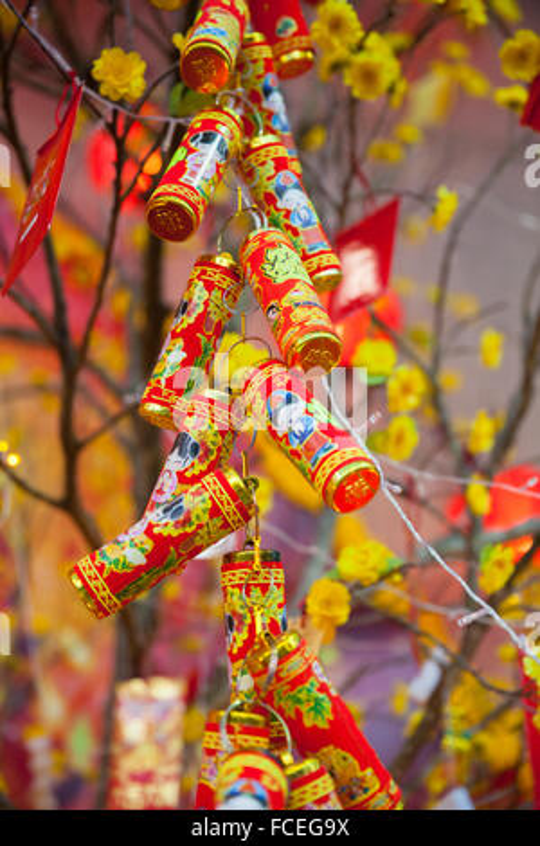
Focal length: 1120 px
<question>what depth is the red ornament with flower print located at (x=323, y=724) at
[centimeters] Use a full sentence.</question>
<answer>The red ornament with flower print located at (x=323, y=724) sits 49.9 centimeters from the camera.</answer>
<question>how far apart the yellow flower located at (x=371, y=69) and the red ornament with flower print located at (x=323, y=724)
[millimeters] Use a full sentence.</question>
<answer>The yellow flower located at (x=371, y=69) and the red ornament with flower print located at (x=323, y=724) sit about 406 millimeters from each other.</answer>
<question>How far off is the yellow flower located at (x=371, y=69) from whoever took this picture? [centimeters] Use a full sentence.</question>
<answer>The yellow flower located at (x=371, y=69) is at a depth of 69.4 centimeters.</answer>
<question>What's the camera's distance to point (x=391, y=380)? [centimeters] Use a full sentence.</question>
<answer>From the viewpoint of this photo, point (x=391, y=380) is 78.8 centimeters away.</answer>
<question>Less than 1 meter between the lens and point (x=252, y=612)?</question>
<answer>yes</answer>
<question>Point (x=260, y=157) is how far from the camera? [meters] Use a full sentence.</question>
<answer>The z-distance from the camera to point (x=260, y=157) is 0.560 meters.</answer>
